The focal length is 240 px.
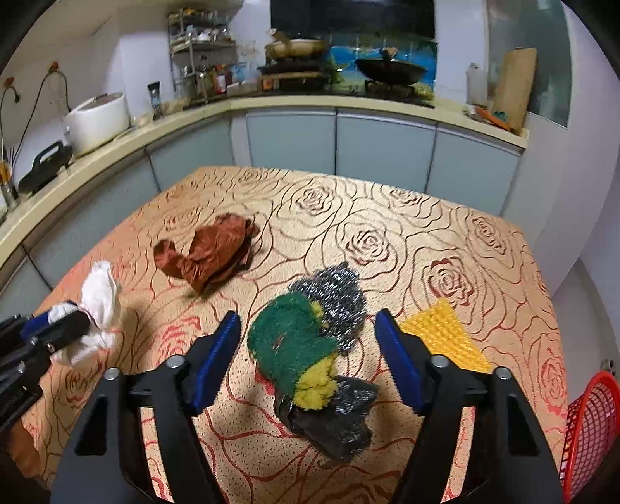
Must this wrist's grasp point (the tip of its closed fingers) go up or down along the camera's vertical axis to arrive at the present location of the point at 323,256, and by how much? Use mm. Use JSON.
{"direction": "up", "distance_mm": 34}

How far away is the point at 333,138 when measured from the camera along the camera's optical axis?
0.805 metres

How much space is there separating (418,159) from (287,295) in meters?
0.832

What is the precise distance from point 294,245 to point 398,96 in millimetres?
945

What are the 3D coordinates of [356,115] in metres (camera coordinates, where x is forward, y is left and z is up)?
(0.725, -0.169, 0.490)

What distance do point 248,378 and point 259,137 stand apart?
928mm

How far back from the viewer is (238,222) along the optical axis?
0.719 ft

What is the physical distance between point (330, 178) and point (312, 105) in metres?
0.551

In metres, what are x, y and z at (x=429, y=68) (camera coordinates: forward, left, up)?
(0.861, -0.652, 0.999)

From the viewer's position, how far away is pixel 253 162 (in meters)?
0.958

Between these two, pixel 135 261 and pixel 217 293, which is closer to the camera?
pixel 217 293

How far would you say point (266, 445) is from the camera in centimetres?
11.6

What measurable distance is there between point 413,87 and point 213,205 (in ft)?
3.379

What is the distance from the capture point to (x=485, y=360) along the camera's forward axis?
0.432 feet

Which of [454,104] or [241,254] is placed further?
[454,104]

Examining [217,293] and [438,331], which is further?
[217,293]

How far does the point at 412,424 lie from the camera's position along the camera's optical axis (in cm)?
12.0

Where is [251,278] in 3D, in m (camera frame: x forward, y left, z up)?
(0.227, 0.055, -0.023)

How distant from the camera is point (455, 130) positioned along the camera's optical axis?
640 mm

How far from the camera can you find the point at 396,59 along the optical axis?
64.1cm

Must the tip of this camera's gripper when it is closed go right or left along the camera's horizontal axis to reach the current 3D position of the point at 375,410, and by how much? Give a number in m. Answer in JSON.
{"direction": "right", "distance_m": 0.045}

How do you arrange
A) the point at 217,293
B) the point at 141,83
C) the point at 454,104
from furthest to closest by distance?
1. the point at 454,104
2. the point at 141,83
3. the point at 217,293

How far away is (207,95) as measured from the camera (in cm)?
87.2

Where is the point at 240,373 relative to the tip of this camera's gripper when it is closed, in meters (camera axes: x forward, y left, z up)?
(0.027, 0.051, -0.051)

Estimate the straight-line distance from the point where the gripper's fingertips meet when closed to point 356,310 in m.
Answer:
0.044

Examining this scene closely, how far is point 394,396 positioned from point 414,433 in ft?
0.107

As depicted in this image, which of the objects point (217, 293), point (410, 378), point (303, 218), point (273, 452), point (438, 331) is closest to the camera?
point (410, 378)
